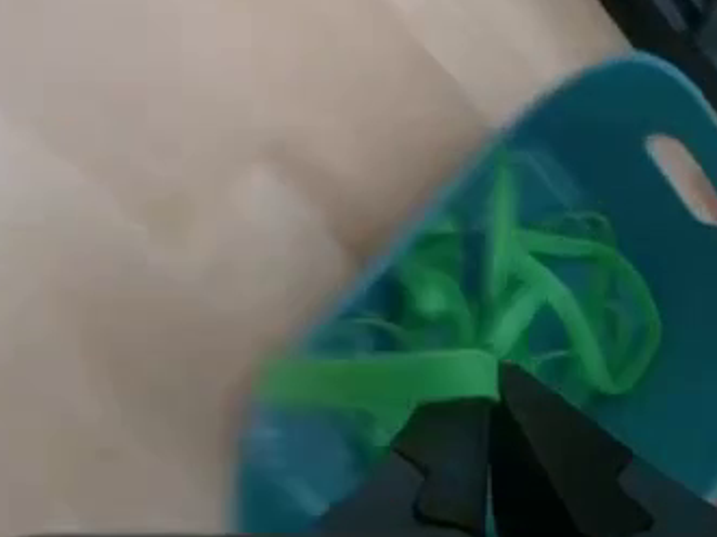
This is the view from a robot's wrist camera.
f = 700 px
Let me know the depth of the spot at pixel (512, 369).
10.1 centimeters
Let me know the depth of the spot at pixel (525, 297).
20.5 centimeters
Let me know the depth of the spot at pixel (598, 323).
22.2 centimeters
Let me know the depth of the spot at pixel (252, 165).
19.5 centimeters
